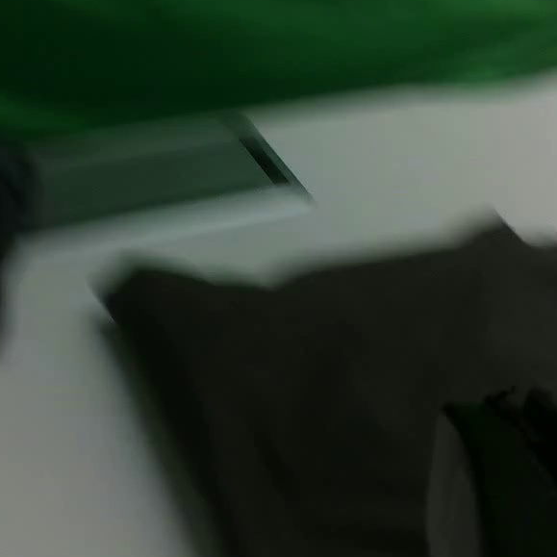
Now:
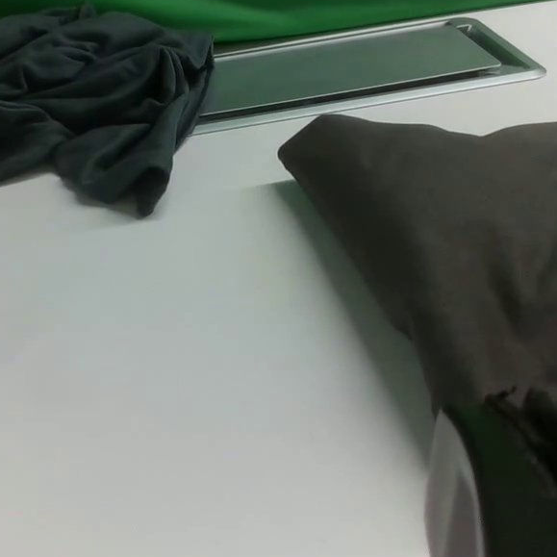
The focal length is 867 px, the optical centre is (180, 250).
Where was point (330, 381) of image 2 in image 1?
[133, 501]
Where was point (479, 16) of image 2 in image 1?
[262, 129]
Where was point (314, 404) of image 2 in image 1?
[121, 523]
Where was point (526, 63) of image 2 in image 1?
[293, 184]
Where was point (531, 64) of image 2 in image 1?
[297, 185]
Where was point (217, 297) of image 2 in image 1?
[45, 425]
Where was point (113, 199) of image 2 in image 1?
out of view
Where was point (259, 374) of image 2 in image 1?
[79, 498]
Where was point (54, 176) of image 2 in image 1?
out of view
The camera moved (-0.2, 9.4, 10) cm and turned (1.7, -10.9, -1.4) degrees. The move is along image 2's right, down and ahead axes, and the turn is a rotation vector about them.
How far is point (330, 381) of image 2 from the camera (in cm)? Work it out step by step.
Same point in image 1: (133, 501)
Lens distortion: small
Without the rotation = (133, 501) rotated by (-1.7, 10.9, 1.4) degrees = (292, 532)
Parallax in y = 532 - 381 = 151 px
Pixels from centre = 532 - 250 = 282 px
Depth = (focal length * move down - pixels from centre * move ahead) / parallax = (867 * 9.4 - 282 * 10) / 151 = (8149.8 - 2820) / 151 = 5329.8 / 151 = 35.3 cm
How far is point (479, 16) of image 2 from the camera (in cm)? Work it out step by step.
Same point in image 1: (262, 129)
Lens distortion: small
Without the rotation = (262, 129) rotated by (-1.7, 10.9, 1.4) degrees = (436, 155)
Parallax in y = 155 - 16 = 139 px
Pixels from centre = 155 - 250 = -95 px
Depth = (focal length * move down - pixels from centre * move ahead) / parallax = (867 * 9.4 - (-95) * 10) / 139 = (8149.8 - (-950)) / 139 = 9099.8 / 139 = 65.5 cm
